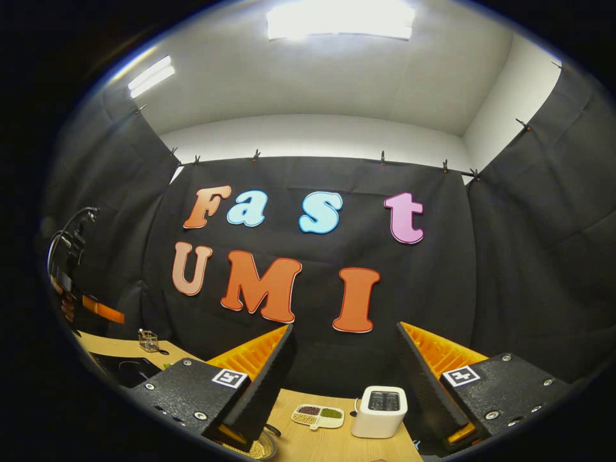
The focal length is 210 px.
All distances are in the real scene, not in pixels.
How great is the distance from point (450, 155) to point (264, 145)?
2.13m

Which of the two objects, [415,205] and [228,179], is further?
[228,179]

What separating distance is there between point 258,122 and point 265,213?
2.11 metres

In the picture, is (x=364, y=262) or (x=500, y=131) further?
(x=500, y=131)

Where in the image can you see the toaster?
(380, 410)

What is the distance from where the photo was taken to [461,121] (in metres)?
1.66

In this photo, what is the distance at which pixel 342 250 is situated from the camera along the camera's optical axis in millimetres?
794

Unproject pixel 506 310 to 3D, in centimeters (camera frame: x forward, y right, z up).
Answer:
(38.9, 64.4, -30.8)

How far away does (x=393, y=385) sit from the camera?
55.4 centimetres

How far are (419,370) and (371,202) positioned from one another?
87.4cm

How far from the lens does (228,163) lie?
1.26 meters

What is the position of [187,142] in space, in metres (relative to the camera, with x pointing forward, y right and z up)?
(2.414, -1.880, 1.465)

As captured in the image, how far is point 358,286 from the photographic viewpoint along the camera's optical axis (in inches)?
29.03

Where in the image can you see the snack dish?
(317, 415)

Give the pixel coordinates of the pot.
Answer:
(256, 447)

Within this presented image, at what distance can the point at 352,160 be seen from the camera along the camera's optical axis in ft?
3.49

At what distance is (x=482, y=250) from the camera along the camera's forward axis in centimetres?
63.1

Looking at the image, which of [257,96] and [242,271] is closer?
[242,271]

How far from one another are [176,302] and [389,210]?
1.19 m

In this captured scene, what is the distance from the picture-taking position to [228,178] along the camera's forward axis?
1.17 meters
